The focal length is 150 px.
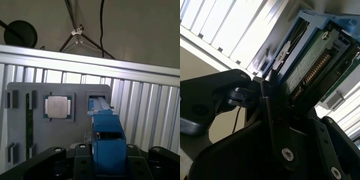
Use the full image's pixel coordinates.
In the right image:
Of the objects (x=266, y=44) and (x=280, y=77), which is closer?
(x=280, y=77)

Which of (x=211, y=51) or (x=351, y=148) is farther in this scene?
(x=211, y=51)

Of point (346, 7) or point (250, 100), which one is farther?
point (346, 7)

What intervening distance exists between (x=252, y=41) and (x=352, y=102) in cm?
26.0

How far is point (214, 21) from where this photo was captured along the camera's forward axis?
26.9cm

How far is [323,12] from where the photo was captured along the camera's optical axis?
9.54 inches

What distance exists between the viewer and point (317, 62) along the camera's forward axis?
100 mm

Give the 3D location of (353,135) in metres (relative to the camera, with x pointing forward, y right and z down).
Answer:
(0.391, 0.227, 0.124)

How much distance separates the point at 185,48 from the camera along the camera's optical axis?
0.296 m

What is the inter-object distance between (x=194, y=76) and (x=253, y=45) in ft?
0.496

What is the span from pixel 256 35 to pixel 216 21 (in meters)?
0.075

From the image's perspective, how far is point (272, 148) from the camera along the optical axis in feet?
0.219

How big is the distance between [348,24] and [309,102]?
0.058 m

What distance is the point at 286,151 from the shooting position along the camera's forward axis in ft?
0.226

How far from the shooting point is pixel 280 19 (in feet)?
0.835

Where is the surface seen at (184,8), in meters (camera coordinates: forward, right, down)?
(0.261, -0.149, -0.142)

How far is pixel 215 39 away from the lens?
0.934 ft
